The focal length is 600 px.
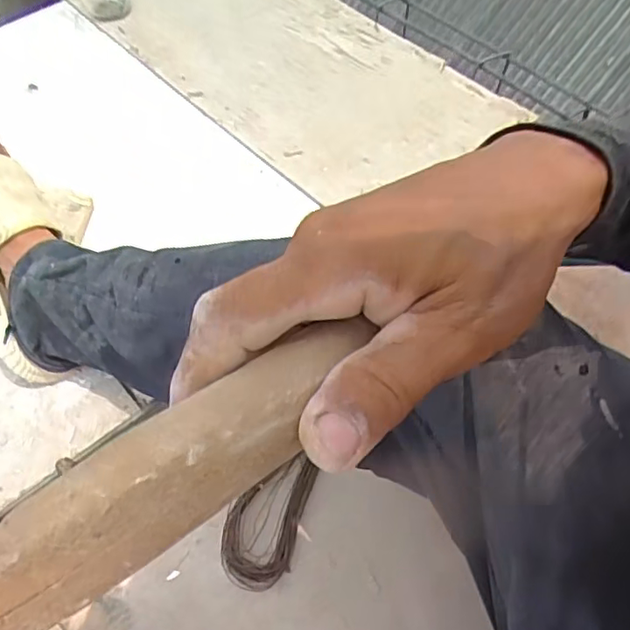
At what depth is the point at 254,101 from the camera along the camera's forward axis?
962 mm

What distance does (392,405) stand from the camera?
0.181 m

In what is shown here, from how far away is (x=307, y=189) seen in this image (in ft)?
2.803

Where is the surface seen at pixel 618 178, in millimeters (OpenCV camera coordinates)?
(108, -48, 226)

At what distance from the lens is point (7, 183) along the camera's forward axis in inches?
23.86

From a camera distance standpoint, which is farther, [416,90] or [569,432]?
[416,90]

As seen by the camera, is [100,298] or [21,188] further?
[21,188]

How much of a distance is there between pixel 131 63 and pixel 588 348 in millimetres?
981

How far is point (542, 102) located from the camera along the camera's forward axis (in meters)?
0.957

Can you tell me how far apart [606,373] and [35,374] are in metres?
0.545

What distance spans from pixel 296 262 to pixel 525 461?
0.221 metres

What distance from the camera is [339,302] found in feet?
0.618

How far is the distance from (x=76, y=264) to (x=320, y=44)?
0.666m

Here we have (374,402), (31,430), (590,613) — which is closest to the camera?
(374,402)

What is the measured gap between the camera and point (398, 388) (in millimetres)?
181

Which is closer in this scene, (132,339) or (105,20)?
(132,339)

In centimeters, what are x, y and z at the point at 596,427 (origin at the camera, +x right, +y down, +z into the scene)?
(15.8, 6.4, 34.4)

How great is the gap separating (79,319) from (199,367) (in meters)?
0.437

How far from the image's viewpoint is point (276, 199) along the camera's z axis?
86.1 centimetres

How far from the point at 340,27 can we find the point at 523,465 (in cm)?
91.6

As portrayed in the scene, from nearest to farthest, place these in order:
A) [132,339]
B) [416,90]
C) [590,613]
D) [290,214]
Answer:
[590,613] → [132,339] → [290,214] → [416,90]

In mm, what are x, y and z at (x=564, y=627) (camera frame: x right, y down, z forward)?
(142, 179, 337)

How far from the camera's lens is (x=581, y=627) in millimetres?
337
